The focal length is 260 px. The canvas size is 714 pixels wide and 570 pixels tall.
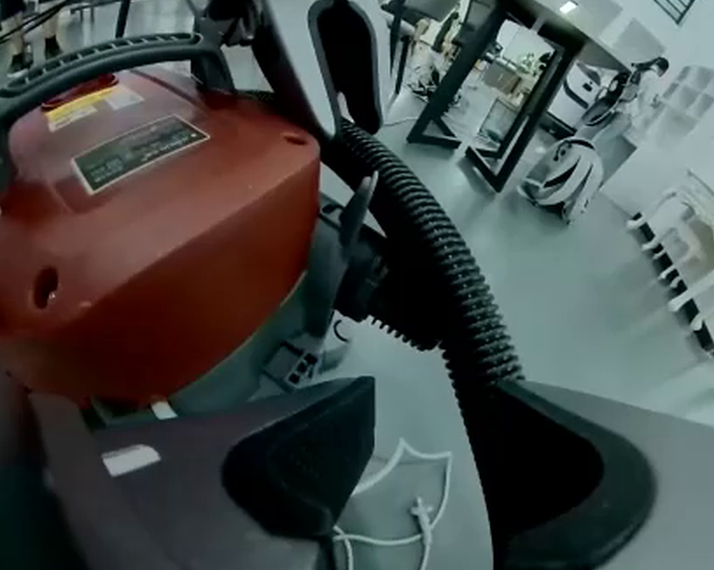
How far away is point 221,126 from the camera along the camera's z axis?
0.123 metres

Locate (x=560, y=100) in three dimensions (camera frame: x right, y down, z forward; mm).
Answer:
(2576, -2449, 2287)

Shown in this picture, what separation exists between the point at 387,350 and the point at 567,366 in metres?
0.559

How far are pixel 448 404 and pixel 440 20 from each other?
158.7 centimetres

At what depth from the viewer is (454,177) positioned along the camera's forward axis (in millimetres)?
1047

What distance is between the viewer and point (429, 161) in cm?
106.0

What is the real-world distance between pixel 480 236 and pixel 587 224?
109.0 cm

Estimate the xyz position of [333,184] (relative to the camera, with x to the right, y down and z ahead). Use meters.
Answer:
(-0.084, -0.315, 0.822)

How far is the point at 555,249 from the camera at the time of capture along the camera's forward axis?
95.5cm

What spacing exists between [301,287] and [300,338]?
1.62 inches

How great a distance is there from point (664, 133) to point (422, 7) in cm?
295.6

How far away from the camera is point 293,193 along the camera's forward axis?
11.9 cm

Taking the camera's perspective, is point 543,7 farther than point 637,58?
No

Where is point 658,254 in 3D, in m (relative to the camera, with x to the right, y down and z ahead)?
(2.540, -0.169, 1.334)

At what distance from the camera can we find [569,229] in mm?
1112

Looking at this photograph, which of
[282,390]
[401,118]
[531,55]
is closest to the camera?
[282,390]

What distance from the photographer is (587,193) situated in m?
0.964

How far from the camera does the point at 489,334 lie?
0.370 ft

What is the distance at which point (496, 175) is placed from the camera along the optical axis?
40.84 inches

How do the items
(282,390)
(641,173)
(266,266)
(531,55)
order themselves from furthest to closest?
(531,55)
(641,173)
(282,390)
(266,266)

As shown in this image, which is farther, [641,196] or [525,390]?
[641,196]

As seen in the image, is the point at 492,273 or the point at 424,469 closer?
the point at 424,469
